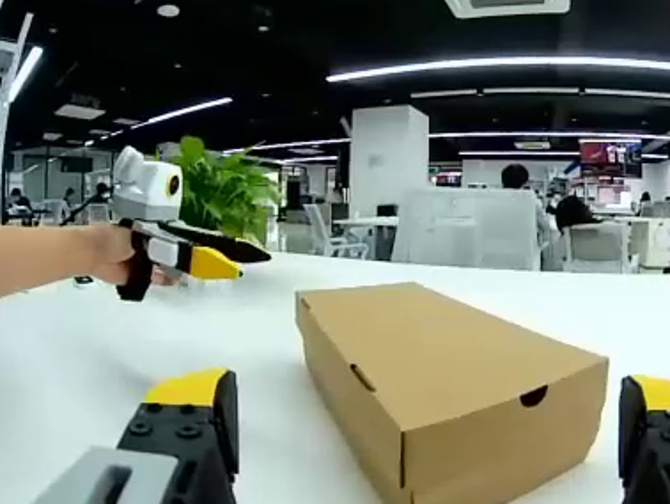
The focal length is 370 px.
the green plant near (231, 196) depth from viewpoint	2.6 feet.
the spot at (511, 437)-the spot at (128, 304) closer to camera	The spot at (511, 437).
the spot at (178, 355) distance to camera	1.5 feet.
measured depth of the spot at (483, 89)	13.9 feet.
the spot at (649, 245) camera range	11.5 feet.
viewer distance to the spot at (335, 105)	16.9 feet.
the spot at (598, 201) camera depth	9.0 feet.
